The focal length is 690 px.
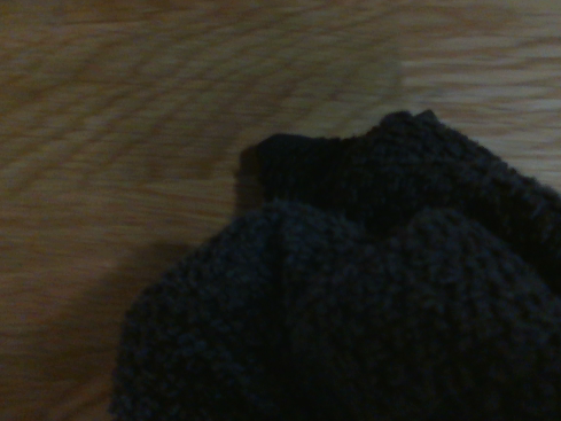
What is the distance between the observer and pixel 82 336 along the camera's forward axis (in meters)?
0.182

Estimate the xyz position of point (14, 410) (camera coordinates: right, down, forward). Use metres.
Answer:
(-0.065, 0.049, 0.177)

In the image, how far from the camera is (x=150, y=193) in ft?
0.625

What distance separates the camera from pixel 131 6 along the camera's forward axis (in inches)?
7.96

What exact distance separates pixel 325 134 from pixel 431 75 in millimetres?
37

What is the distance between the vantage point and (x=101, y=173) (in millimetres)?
191

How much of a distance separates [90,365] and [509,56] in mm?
145

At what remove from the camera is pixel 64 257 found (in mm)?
186

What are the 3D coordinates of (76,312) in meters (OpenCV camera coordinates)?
(-0.052, 0.026, 0.183)

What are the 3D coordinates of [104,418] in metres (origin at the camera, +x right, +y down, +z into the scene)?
(-0.043, 0.051, 0.178)

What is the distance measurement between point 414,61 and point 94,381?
0.408 feet

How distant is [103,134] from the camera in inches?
7.63

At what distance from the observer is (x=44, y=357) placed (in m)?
0.180

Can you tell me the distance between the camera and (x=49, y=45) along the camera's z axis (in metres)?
0.199

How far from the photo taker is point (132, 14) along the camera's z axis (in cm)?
20.2

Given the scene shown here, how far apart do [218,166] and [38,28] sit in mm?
66

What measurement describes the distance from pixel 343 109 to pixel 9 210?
95mm

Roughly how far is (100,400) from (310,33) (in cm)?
11.6
